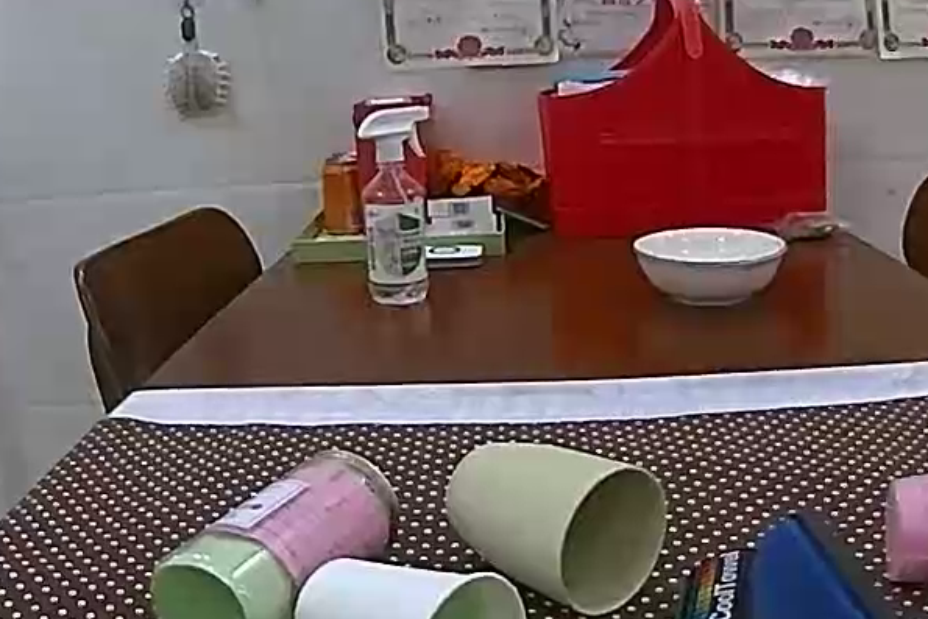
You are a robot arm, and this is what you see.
> If this photo were rotated 90 degrees counterclockwise, would the pale green cup at (554, 523) be below or above the spray bottle at (395, 219)?
above
> If the gripper were lined up over the spray bottle at (395, 219) but meant to reach the pale green cup at (554, 523), which way should it shift in the image, left or right?
right
> Working up from the photo's lower edge, would the spray bottle at (395, 219) be met sooner than the pale green cup at (554, 523)?
no
